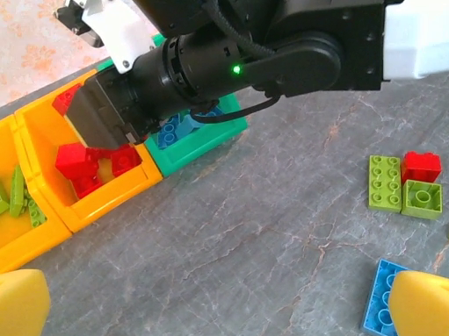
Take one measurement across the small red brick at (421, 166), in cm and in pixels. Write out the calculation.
True span: about 2.8 cm
Edge pixels: (421, 153), (421, 181)
Span in the image = 181 - 153 = 28 px
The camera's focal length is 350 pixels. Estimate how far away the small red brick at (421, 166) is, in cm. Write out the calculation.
Depth = focal length * true span / span in the image = 350 * 2.8 / 28 = 35.0 cm
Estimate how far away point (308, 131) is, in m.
0.439
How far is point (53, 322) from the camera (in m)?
0.366
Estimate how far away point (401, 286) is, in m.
0.089
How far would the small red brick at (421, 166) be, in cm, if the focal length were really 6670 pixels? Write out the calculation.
Depth = focal length * true span / span in the image = 6670 * 2.8 / 28 = 667.0 cm
